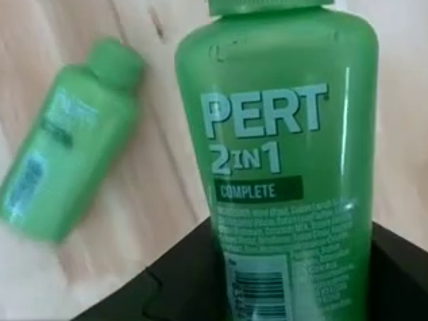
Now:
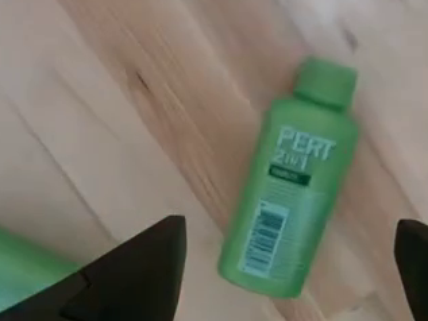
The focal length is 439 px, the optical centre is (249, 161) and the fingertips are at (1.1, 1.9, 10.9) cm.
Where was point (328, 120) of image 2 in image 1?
[104, 95]
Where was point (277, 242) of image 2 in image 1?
[37, 189]
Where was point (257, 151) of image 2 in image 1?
[44, 106]
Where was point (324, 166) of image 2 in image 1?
[88, 133]
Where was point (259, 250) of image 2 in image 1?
[24, 191]
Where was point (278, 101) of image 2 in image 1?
[67, 66]
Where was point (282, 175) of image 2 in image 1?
[51, 130]
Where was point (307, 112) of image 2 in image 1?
[85, 82]
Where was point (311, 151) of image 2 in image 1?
[76, 115]
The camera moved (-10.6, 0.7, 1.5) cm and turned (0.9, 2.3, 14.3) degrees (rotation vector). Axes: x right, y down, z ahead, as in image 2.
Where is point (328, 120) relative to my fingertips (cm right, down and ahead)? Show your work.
Match in image 1: (104, 95)
Lens distortion: small
With the camera's turn undone = (104, 95) rotated by (-0.9, -2.3, -14.3) degrees = (73, 142)
Disparity in x = 73 - 328 = -255 px
Pixels from centre = 73 - 249 = -176 px
Depth = (focal length * move right - pixels from centre * move ahead) / disparity = (439 * (-10.6) - (-176) * 1.5) / (-255) = (-4653.4 - (-264)) / (-255) = -4389.4 / (-255) = 17.2 cm
Right of the camera = (x - centre x) * depth / focal length = (328 - 249) * 17.2 / 439 = 3.1 cm
Down from the camera = (y - centre y) * depth / focal length = (120 - 161) * 17.2 / 439 = -1.6 cm
Offset = (right, down, depth) - fingertips = (3.1, -1.6, 17.2) - (1.1, 1.9, 10.9) = (2.0, -3.5, 6.3) cm
Would closing now pinch that exact spot? no
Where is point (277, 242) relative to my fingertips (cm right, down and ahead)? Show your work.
Match in image 1: (37, 189)
Lens distortion: small
With the camera's turn undone = (37, 189) rotated by (-0.9, -2.3, -14.3) degrees = (29, 251)
Disparity in x = 29 - 277 = -248 px
Pixels from centre = 29 - 249 = -220 px
Depth = (focal length * move right - pixels from centre * move ahead) / disparity = (439 * (-10.6) - (-220) * 1.5) / (-248) = (-4653.4 - (-330)) / (-248) = -4323.4 / (-248) = 17.4 cm
Right of the camera = (x - centre x) * depth / focal length = (277 - 249) * 17.4 / 439 = 1.1 cm
Down from the camera = (y - centre y) * depth / focal length = (242 - 161) * 17.4 / 439 = 3.2 cm
Offset = (right, down, depth) - fingertips = (1.1, 3.2, 17.4) - (1.1, 1.9, 10.9) = (0.0, 1.3, 6.5) cm
Would closing now pinch that exact spot? no
